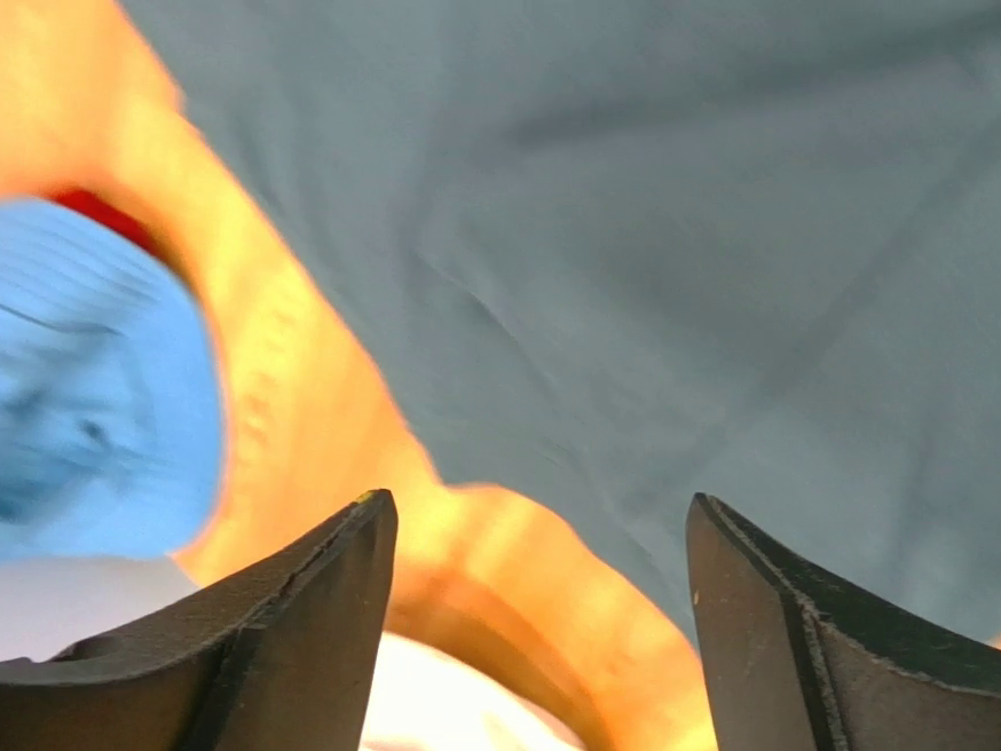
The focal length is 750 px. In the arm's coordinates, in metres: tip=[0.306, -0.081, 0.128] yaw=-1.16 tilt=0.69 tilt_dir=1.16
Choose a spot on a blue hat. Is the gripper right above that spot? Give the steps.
Blue hat: at (6, 390)
Spot straight below the gripper: (721, 360)
Gap right in the image ≈ -0.304 m
Gap up in the image ≈ -0.042 m
Image right, in the arm's axes = (cos(yaw), sin(yaw)) = (cos(-1.16), sin(-1.16)) = (0.399, -0.917)
Image up, in the arm's axes = (-sin(yaw), cos(yaw)) = (0.917, 0.399)
Move = gap right × image right + gap up × image up = -0.304 × (0.399, -0.917) + (-0.042) × (0.917, 0.399) = (-0.160, 0.262) m
Target = tip + move = (0.306, -0.081) + (-0.160, 0.262) = (0.146, 0.181) m
Length of the move = √((-0.160)² + 0.262²) = 0.307 m
Lined up (within 0.02 m)? 0.307 ≥ 0.02, so no
